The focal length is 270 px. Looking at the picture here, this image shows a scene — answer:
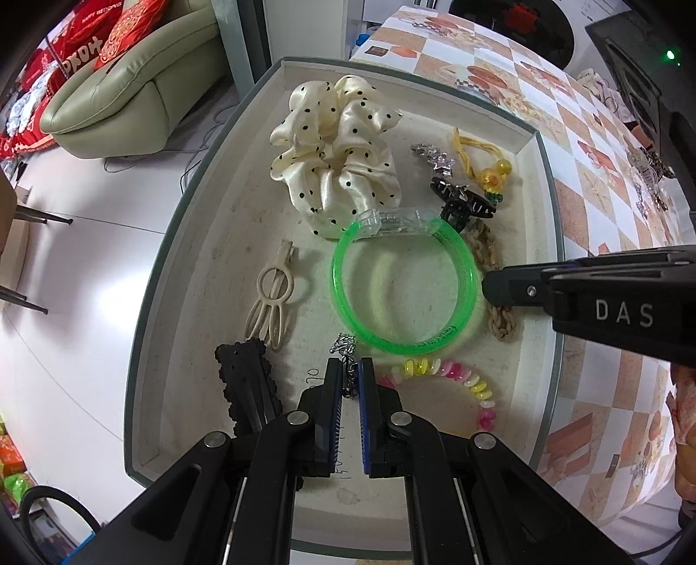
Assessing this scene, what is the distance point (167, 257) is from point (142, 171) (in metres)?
1.116

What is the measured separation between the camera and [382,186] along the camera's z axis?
0.132 m

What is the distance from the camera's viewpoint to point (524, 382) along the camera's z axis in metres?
0.131

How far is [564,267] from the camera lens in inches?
3.47

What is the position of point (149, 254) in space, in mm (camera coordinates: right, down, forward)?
(-674, -142, 703)

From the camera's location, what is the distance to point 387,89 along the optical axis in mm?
158

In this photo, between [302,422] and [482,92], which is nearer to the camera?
[302,422]

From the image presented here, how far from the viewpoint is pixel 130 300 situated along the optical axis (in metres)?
0.672

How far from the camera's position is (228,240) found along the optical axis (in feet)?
0.460

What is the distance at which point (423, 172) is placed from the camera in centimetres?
15.8

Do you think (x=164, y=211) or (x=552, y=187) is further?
(x=164, y=211)

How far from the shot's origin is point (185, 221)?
0.115 metres

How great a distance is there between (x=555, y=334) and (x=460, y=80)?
0.263m

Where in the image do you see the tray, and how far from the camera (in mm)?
[183, 243], 119 mm

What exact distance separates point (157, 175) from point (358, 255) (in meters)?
1.063

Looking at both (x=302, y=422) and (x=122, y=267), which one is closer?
(x=302, y=422)

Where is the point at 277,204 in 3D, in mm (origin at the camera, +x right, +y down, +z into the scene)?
(-43, -54, 146)

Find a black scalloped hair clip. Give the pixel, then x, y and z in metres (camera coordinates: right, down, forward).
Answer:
(243, 383), at (-0.052, 0.042, 0.118)

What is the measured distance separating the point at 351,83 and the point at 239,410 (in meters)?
0.186
